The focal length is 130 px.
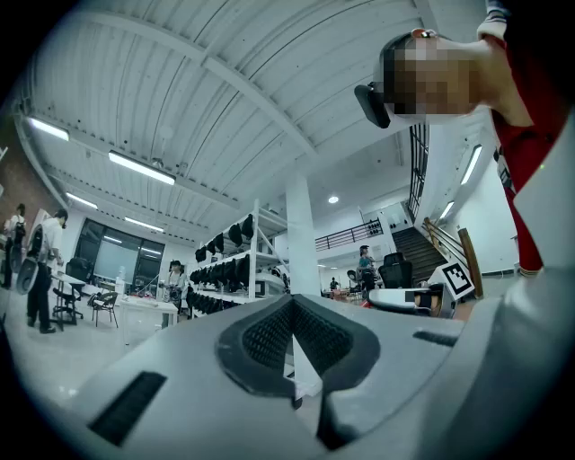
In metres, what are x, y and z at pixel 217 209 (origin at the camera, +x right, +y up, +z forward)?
(-1.783, 0.483, 3.179)

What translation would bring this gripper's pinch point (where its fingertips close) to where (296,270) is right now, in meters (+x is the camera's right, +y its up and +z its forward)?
(0.079, -0.393, 1.291)

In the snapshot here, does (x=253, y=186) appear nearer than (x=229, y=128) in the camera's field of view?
No

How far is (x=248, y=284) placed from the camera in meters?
1.111

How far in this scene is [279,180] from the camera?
2410 mm

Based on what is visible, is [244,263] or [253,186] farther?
[253,186]

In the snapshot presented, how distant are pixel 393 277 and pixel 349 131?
224.5 centimetres

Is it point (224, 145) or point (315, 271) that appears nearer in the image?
point (315, 271)

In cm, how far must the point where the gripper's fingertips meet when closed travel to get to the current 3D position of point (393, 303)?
19.2

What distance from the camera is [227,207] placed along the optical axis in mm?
2703

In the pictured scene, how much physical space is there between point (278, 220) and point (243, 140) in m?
1.250

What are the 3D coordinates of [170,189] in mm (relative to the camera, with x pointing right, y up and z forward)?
(-2506, 844, 2278)

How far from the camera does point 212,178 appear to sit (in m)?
2.225

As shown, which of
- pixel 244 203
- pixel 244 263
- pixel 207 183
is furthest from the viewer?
pixel 244 203

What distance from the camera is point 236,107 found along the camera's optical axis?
123.1cm

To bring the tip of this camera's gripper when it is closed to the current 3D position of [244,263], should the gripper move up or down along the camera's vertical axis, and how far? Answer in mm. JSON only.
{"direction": "down", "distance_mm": 252}

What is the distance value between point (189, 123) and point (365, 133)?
7.650ft

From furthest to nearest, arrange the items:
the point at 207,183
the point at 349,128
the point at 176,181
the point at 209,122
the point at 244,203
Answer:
1. the point at 244,203
2. the point at 207,183
3. the point at 176,181
4. the point at 349,128
5. the point at 209,122

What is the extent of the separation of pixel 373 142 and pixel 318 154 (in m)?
0.763

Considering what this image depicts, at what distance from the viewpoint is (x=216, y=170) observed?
2077 millimetres

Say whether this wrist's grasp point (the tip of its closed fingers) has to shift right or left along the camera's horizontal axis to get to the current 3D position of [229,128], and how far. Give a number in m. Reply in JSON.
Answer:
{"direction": "left", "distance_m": 0.787}

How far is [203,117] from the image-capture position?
4.097 ft

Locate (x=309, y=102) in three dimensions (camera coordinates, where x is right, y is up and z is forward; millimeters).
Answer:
(244, 1480, 1242)

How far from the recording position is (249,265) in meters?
1.157

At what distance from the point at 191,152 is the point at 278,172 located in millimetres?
1461

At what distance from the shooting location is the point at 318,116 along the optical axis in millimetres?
1394

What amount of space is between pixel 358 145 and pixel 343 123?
14.14 inches
